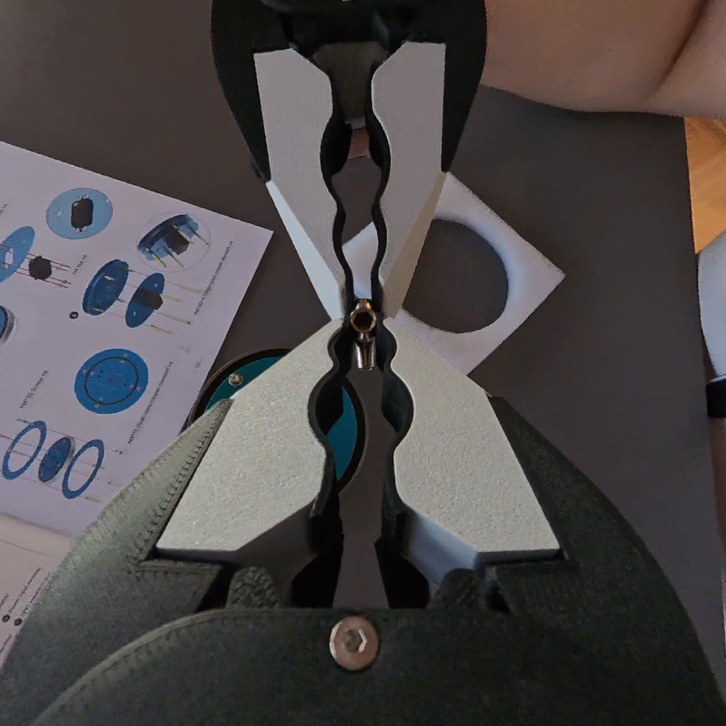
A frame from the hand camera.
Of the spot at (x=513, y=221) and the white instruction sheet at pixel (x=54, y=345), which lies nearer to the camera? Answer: the white instruction sheet at pixel (x=54, y=345)
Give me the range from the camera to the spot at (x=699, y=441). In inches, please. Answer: 10.4 in
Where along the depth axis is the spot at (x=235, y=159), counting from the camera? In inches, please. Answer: 11.7 in
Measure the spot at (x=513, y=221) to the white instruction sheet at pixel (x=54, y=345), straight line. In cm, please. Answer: 31.6 cm
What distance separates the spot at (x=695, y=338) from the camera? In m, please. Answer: 0.288 m
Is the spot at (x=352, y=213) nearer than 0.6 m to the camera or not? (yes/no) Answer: yes
